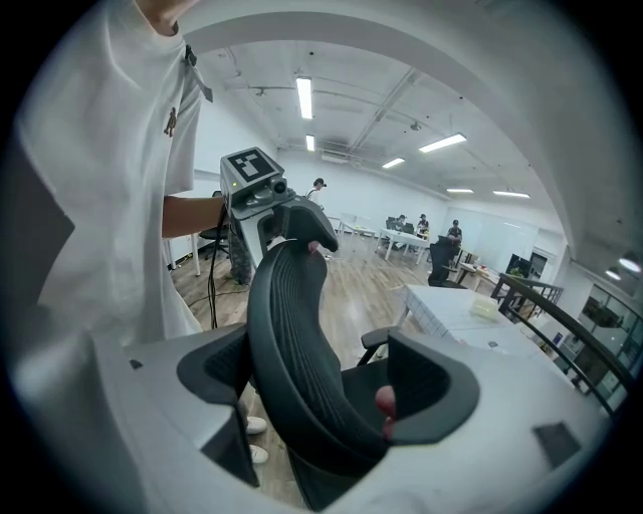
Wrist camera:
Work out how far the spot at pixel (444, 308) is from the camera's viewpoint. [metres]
approx. 0.74 metres
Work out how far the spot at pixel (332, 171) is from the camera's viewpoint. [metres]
approx. 5.35 metres
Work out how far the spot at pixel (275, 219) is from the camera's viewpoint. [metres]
approx. 0.24 metres
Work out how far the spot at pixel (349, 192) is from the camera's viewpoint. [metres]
approx. 5.53 metres
